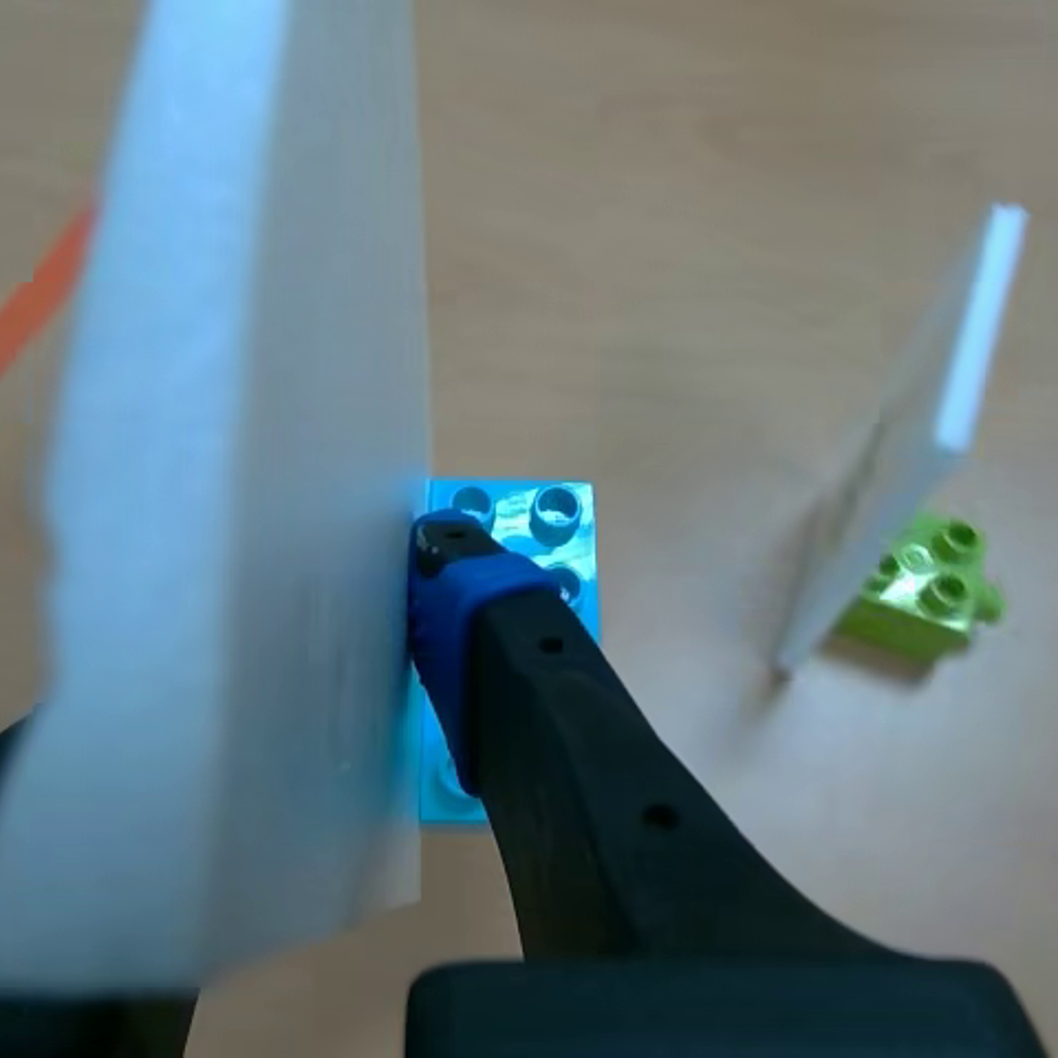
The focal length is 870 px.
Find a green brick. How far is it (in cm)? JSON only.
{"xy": [920, 607], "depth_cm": 20.7}
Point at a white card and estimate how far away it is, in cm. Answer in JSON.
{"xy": [924, 424], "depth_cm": 15.0}
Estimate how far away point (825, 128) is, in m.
0.344
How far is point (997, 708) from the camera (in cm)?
21.5
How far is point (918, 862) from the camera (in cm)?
19.7
